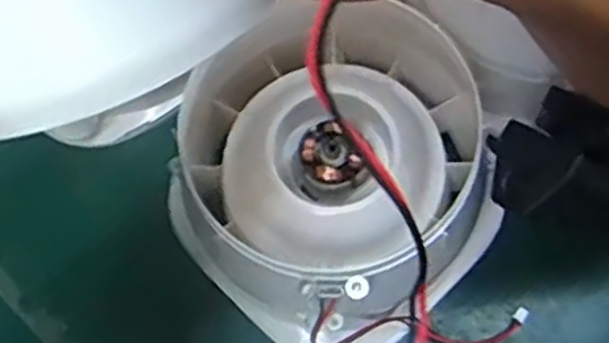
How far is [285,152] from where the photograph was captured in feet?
1.138

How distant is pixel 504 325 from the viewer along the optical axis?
0.370 meters

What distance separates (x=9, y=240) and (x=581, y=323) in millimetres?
272

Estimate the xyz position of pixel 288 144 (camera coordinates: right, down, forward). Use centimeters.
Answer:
(-0.7, -1.1, 34.7)

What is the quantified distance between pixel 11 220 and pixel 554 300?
10.26 inches

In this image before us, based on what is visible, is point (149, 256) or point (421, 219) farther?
point (149, 256)

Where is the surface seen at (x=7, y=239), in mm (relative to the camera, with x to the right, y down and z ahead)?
(-142, 32, 400)

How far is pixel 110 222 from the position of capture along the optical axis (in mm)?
398

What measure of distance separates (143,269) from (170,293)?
0.018 meters

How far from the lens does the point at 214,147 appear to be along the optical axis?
14.27 inches

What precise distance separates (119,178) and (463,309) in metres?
0.176

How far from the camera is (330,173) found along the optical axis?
0.330 meters

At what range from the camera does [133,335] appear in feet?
1.248

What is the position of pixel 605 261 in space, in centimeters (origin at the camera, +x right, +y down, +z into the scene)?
(14.2, 4.3, 37.7)

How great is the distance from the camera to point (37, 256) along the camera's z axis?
398mm

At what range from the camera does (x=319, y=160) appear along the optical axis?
330 mm

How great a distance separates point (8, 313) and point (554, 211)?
0.261 m

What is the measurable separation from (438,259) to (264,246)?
0.247 ft

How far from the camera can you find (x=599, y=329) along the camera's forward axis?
14.41 inches

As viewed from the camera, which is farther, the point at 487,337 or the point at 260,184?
the point at 487,337
